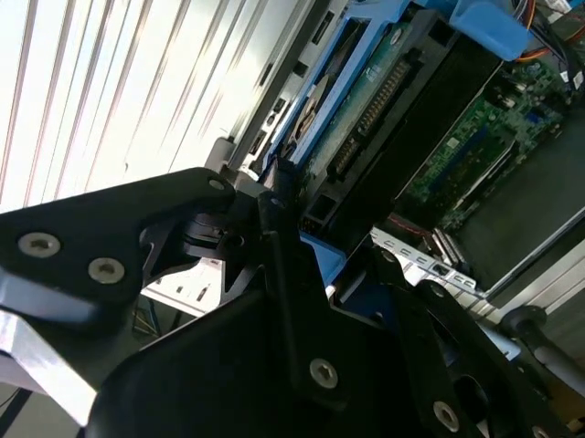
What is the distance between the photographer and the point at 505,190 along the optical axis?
19.79 inches

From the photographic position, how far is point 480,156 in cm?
45.3

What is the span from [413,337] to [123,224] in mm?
74

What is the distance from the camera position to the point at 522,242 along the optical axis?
0.419 m

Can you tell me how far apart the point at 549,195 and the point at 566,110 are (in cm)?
12.8

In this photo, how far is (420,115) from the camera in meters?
0.111

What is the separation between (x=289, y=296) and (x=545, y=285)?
0.723 metres

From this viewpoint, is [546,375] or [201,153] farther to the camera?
[546,375]

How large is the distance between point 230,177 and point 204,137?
69 millimetres

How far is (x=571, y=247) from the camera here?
383 mm

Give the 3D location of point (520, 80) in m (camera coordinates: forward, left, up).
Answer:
(0.440, -0.282, 0.167)

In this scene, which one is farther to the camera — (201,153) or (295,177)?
(201,153)

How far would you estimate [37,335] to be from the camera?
0.208 ft

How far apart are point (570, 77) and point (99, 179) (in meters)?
0.620

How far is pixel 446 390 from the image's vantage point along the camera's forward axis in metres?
0.078

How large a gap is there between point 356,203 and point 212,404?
8.2cm

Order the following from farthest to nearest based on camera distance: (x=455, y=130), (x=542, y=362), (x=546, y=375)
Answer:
(x=546, y=375)
(x=542, y=362)
(x=455, y=130)

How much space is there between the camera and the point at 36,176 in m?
0.550

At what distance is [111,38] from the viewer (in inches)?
17.67

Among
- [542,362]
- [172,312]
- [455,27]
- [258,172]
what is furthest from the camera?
[172,312]

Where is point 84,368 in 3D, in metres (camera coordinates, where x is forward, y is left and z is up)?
(0.062, 0.036, -0.026)

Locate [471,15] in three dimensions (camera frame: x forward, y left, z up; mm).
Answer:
(95, -48, 53)

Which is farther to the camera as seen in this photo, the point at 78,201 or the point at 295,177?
the point at 295,177
